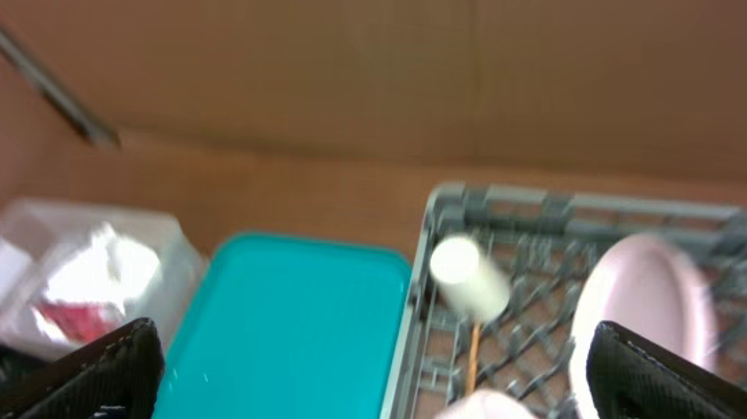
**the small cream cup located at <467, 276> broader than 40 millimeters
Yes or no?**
Yes

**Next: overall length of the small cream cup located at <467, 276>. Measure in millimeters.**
I'd put the small cream cup located at <467, 276> at 104 millimeters.

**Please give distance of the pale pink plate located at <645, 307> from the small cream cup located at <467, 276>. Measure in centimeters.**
About 16.6 centimeters.

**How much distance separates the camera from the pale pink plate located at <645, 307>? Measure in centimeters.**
Around 40.8 centimeters.

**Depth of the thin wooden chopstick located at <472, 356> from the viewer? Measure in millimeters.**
Roughly 500 millimeters.

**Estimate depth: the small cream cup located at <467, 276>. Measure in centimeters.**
Roughly 47.2 centimeters from the viewpoint.

